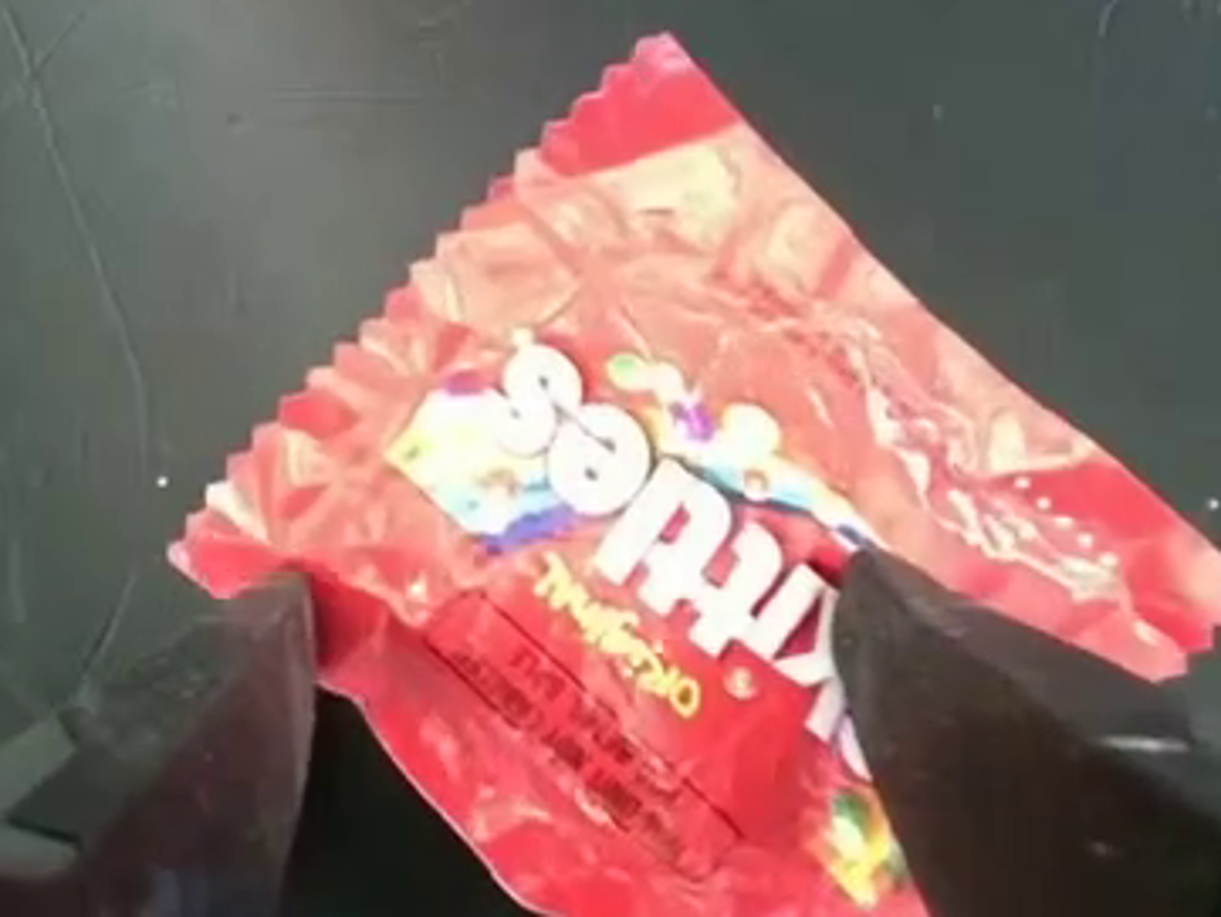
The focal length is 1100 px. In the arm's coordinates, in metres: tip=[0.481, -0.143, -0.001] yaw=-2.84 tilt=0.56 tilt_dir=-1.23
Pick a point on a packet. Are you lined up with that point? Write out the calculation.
Packet: at (695, 587)
Going straight down, the gripper lands at: (577, 629)
Offset right in the picture: about 0.010 m
Offset up in the picture: about 0.003 m
Picture right, in the arm's axes = (cos(yaw), sin(yaw)) = (cos(-2.84), sin(-2.84)) = (-0.955, -0.297)
Picture up, in the arm's axes = (-sin(yaw), cos(yaw)) = (0.297, -0.955)
Move = offset right * picture right + offset up * picture up = 0.010 * (-0.955, -0.297) + 0.003 * (0.297, -0.955) = (-0.009, -0.006) m
Goal = tip + move = (0.481, -0.143) + (-0.009, -0.006) = (0.472, -0.149) m
Distance to move = sqrt((-0.009)^2 + (-0.006)^2) = 0.011 m
Lined up (within 0.02 m)? 0.011 < 0.02, so yes
